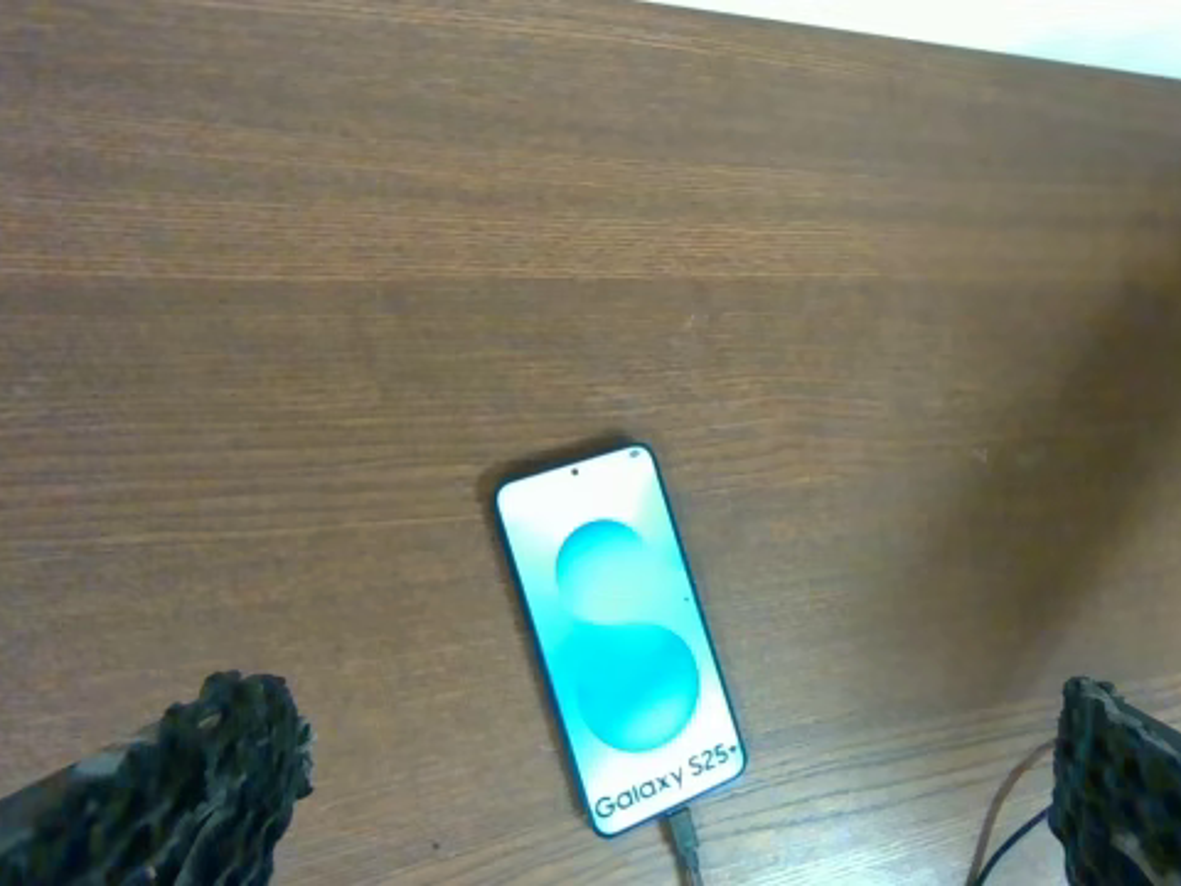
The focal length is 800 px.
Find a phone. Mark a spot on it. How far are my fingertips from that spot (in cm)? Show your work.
Where the fingertips would meet: pixel (685, 728), depth ~ 9.5 cm
Phone: pixel (601, 569), depth ~ 34.9 cm
Forward = object depth - fingertip depth = 34.9 - 9.5 = 25.4 cm
Right of the fingertips ~ -3.9 cm
Down from the fingertips ~ 2.1 cm
Distance = sqrt(forward**2 + right**2 + down**2) = sqrt(25.4**2 + (-3.9)**2 + 2.1**2) = 25.8 cm
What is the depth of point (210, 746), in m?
0.08
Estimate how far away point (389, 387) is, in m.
0.34
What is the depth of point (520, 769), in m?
0.34
